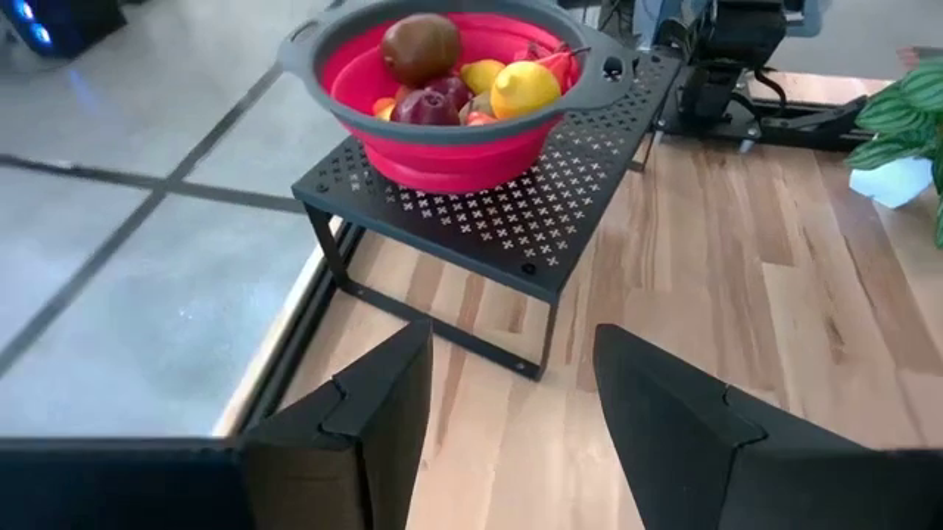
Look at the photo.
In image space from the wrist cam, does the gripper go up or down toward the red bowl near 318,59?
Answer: Up.
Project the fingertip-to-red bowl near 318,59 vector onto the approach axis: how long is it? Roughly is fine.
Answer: 263 mm.
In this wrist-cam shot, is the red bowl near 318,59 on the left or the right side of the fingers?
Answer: Left.
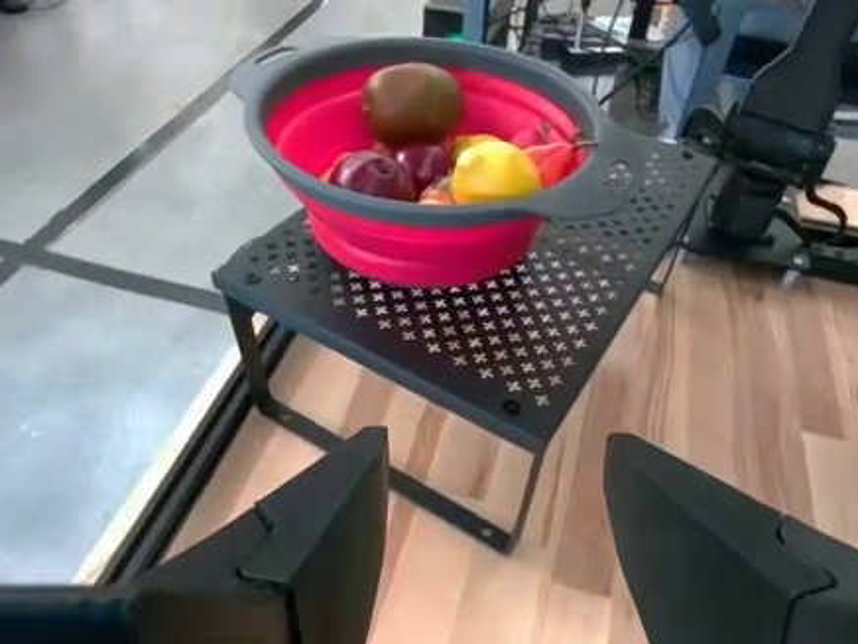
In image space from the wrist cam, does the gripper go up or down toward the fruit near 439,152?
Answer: Up.
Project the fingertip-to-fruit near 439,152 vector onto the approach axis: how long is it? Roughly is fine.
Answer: 315 mm.
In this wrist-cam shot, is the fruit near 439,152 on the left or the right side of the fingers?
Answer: Left.
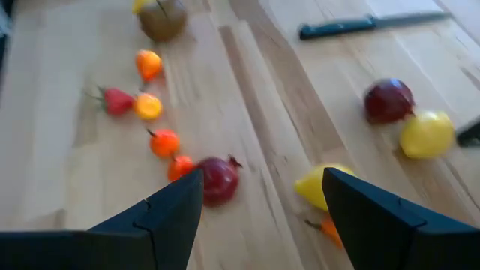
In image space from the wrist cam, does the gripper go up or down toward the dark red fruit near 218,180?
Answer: Down.
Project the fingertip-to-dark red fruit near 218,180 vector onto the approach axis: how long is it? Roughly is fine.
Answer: 99 mm.
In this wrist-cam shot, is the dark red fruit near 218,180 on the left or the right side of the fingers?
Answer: Left.
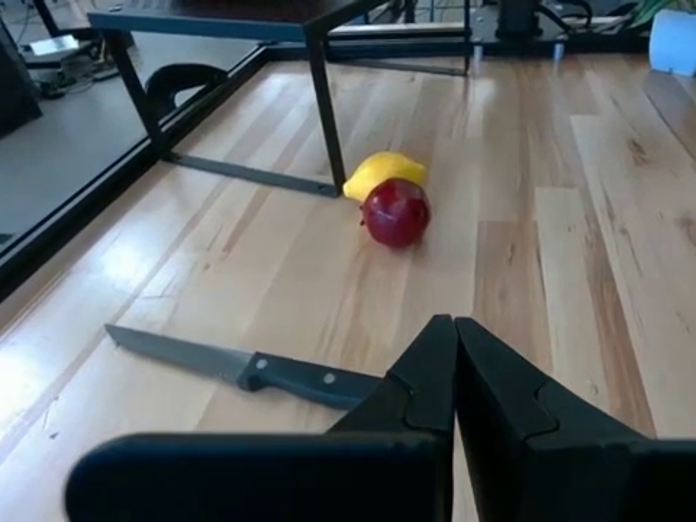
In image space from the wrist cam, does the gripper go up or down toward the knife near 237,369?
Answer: Down.
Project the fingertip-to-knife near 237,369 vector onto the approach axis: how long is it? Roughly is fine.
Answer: 124 mm.
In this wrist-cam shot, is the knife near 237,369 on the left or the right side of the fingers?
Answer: Left.
